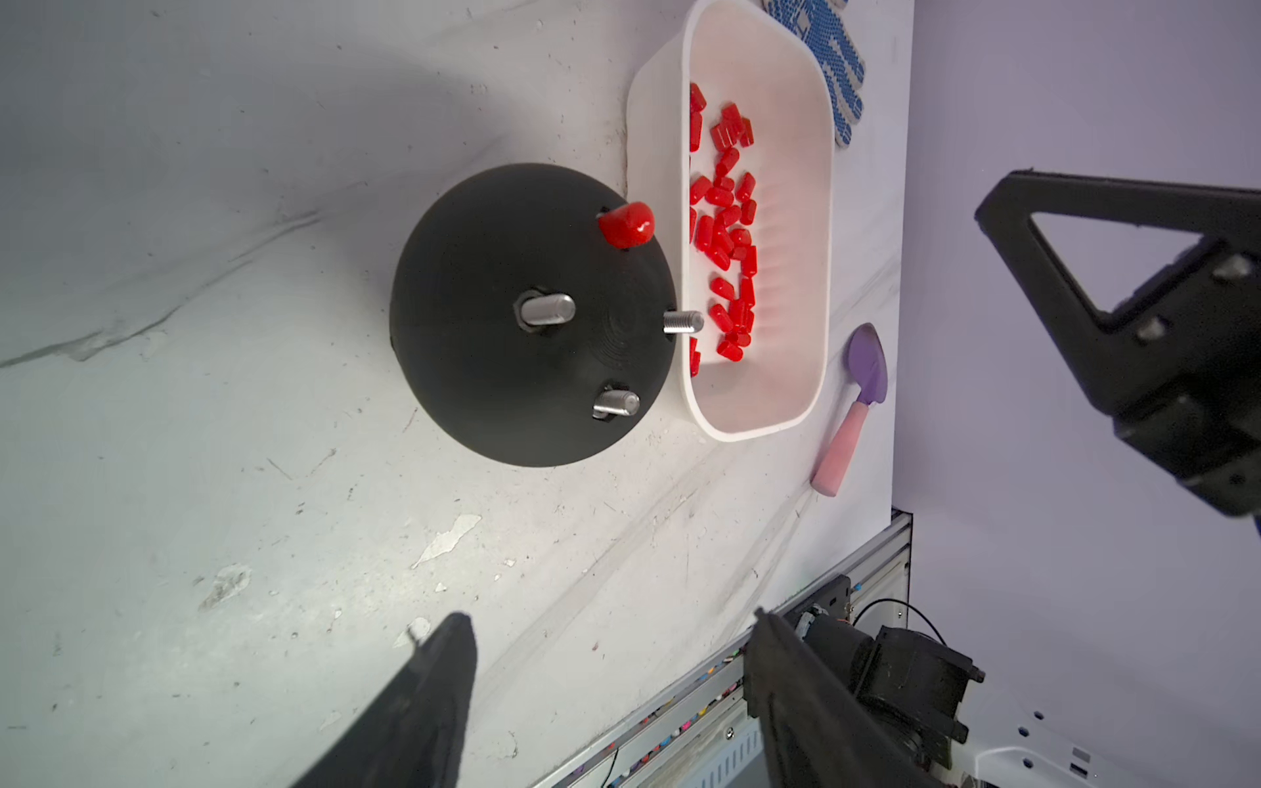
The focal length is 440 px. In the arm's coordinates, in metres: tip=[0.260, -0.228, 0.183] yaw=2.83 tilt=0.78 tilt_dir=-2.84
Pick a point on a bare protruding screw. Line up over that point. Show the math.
Bare protruding screw: at (680, 321)
Where the gripper would land: (414, 482)
Error right in the picture ≈ 0.069 m
Error up in the picture ≈ 0.070 m
Picture right, in the arm's axes = (cos(yaw), sin(yaw)) = (cos(2.83), sin(2.83)) = (-0.952, 0.307)
Picture up, in the arm's axes = (-sin(yaw), cos(yaw)) = (-0.307, -0.952)
Move = error right × picture right + error up × picture up = 0.069 × (-0.952, 0.307) + 0.070 × (-0.307, -0.952) = (-0.087, -0.045) m
Goal = tip + move = (0.260, -0.228) + (-0.087, -0.045) = (0.173, -0.273) m
Distance to move = √((-0.087)² + (-0.045)²) = 0.098 m
Already lined up (within 0.02 m)? 0.098 ≥ 0.02, so no
